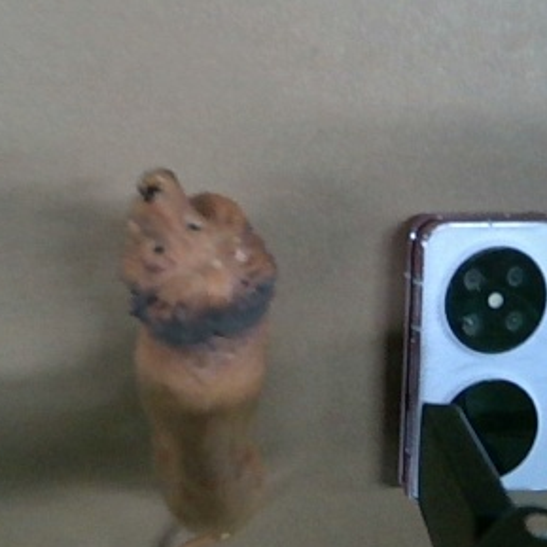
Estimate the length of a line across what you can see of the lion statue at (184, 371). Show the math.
Actual size ≈ 2.9 cm
Endpoints: (136, 377), (266, 361)
Size in the image = √((266 − 136)² + (377 − 361)²) = 131 px
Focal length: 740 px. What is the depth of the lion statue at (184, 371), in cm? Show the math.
Depth = focal length × actual size / size in the image = 740 × 2.9 / 131 = 16.4 cm
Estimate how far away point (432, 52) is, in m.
0.220
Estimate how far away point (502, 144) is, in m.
0.227
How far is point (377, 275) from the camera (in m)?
0.226
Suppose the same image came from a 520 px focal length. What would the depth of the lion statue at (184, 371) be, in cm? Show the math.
Depth = focal length × actual size / size in the image = 520 × 2.9 / 131 = 11.5 cm
